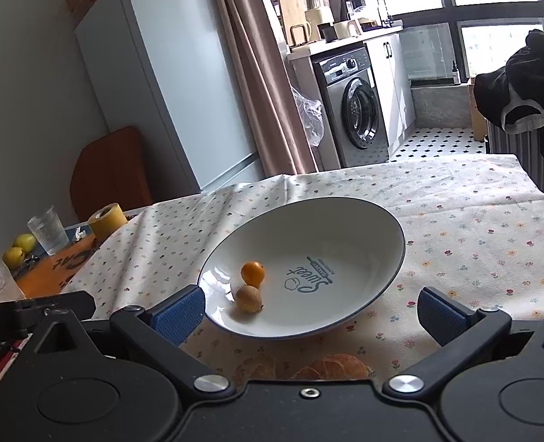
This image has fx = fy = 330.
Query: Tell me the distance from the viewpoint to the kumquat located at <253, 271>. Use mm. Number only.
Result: 324
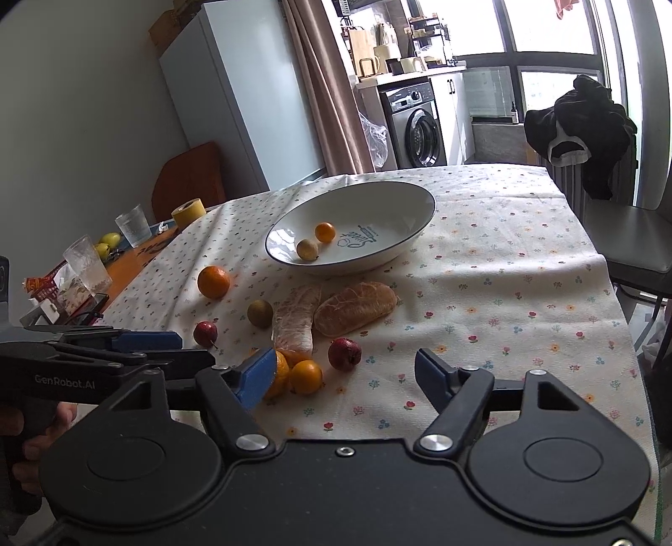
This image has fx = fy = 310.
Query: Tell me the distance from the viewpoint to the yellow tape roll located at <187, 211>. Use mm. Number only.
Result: 651
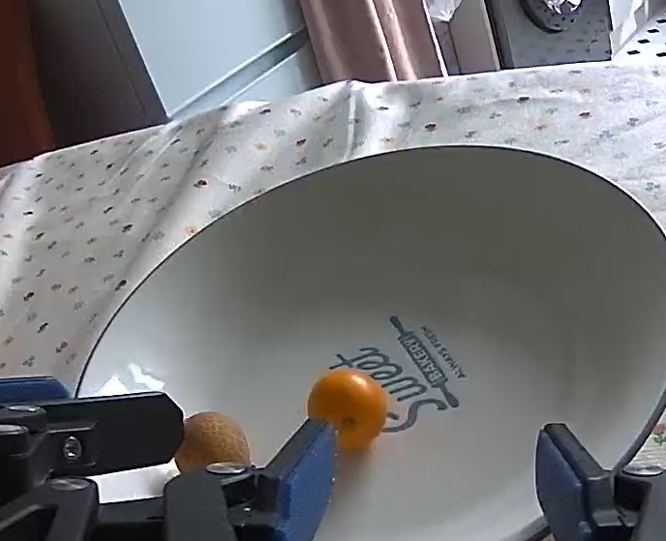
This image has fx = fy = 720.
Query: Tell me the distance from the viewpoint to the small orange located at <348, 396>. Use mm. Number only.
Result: 217
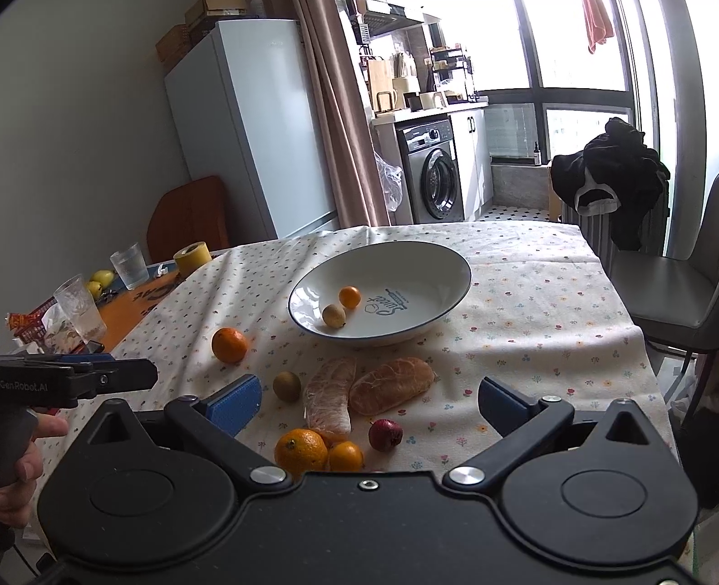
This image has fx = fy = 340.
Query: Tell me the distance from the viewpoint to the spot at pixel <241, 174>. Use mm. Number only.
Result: 1124
